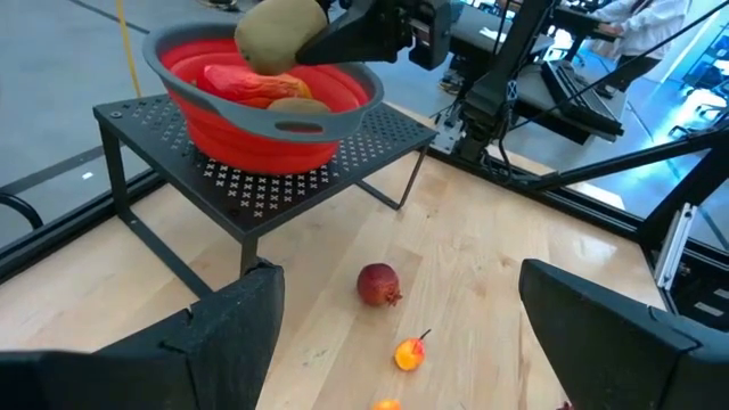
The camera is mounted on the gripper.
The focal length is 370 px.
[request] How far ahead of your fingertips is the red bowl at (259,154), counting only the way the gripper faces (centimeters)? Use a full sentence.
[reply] The remaining forward travel before the fingers are even with the red bowl at (259,154) is 18.7 centimeters.
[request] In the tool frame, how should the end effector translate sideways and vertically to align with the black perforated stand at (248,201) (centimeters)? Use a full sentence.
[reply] The in-plane displacement from the gripper axis to the black perforated stand at (248,201) amounts to 10.6 centimeters left and 4.0 centimeters down.
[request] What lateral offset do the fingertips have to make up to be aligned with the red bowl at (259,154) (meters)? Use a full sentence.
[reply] Laterally, the red bowl at (259,154) lies away from the gripper tips by 0.095 meters left.
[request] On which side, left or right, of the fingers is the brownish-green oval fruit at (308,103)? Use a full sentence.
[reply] With respect to the fingers, the brownish-green oval fruit at (308,103) is located on the left.
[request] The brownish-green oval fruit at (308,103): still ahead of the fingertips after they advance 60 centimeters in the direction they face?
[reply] No.
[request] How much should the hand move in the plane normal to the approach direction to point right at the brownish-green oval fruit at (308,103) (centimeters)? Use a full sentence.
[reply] The sideways and vertical offset from the gripper's axis to the brownish-green oval fruit at (308,103) is 6.6 centimeters left and 3.1 centimeters up.
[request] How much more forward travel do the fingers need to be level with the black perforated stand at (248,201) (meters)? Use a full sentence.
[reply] Only counting the approach direction, the black perforated stand at (248,201) is forward of the fingertip plane by 0.184 meters.
